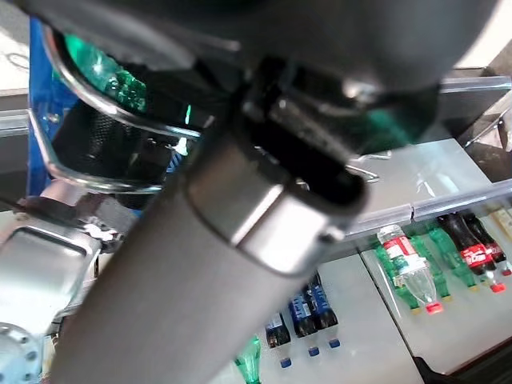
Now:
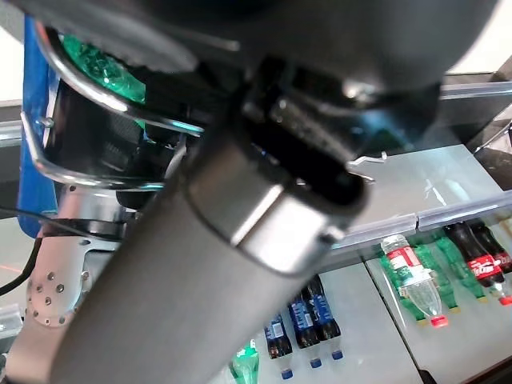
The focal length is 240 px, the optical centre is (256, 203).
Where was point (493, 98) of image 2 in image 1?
[483, 92]
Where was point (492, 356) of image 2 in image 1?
[483, 342]
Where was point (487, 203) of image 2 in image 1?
[478, 194]
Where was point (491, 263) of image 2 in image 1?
[483, 252]
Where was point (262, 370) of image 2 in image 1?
[262, 357]
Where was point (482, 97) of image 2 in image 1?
[473, 91]
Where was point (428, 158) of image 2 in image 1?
[419, 153]
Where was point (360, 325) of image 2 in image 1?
[356, 314]
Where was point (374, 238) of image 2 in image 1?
[370, 228]
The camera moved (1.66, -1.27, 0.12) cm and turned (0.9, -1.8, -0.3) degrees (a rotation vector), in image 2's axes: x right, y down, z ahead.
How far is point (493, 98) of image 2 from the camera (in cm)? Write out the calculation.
Match in image 1: (483, 92)
Lens distortion: small
With the camera's turn undone = (483, 92) rotated by (-0.9, 1.8, 0.3) degrees = (497, 94)
Shift in x = 497 - 493 = 4 px, too small to triangulate
Depth ~ 92.2 cm
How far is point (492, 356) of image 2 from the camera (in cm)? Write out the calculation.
Match in image 1: (483, 342)
Lens distortion: too large to triangulate
Depth ~ 70.4 cm
